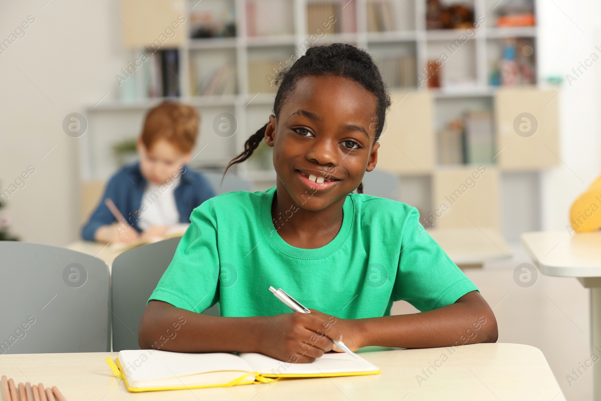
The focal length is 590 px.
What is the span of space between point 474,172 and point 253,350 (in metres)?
3.86

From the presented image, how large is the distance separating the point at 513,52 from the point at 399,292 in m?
3.86

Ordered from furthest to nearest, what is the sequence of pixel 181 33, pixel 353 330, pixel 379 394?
pixel 181 33
pixel 353 330
pixel 379 394

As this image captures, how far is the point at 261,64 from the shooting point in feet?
15.0

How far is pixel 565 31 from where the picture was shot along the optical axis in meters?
4.59

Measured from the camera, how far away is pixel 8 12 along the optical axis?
4715mm

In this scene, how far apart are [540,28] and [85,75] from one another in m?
3.57

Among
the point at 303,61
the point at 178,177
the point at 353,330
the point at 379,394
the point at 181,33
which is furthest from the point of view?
the point at 181,33

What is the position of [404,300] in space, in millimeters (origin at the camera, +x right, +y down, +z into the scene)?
(209, 200, 1191)

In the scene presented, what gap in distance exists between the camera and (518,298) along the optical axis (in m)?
3.62

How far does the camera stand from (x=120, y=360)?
873 millimetres

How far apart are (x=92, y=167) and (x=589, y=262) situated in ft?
13.2

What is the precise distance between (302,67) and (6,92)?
4.33 metres

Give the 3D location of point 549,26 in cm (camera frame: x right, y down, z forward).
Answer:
(193, -135, 461)

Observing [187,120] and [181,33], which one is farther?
[181,33]

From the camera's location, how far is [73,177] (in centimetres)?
479

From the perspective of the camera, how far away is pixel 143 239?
2377 millimetres

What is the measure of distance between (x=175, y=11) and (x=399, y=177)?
2141mm

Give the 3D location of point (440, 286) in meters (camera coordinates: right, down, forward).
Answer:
(0.26, 0.16, 1.08)

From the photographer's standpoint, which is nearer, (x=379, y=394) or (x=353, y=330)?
(x=379, y=394)

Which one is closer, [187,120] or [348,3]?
[187,120]

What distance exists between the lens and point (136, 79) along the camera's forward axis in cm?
460

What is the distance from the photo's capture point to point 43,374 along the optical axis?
864mm
